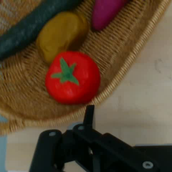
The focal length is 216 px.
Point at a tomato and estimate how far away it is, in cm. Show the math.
Location: (72, 77)
Endpoints: (46, 77), (100, 77)
Span in the image = 100 - 46 = 54 px
Actual span ~ 7.2 cm
Distance = focal length * actual span / span in the image = 216 * 7.2 / 54 = 28.8 cm
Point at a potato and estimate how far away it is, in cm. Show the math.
Location: (62, 34)
Endpoints: (38, 49), (84, 17)
Span in the image = sqrt((84 - 38)**2 + (49 - 17)**2) = 56 px
Actual span ~ 8.0 cm
Distance = focal length * actual span / span in the image = 216 * 8.0 / 56 = 30.9 cm
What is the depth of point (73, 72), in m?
0.281
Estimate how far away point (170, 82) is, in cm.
30.3
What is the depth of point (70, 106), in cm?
30.4
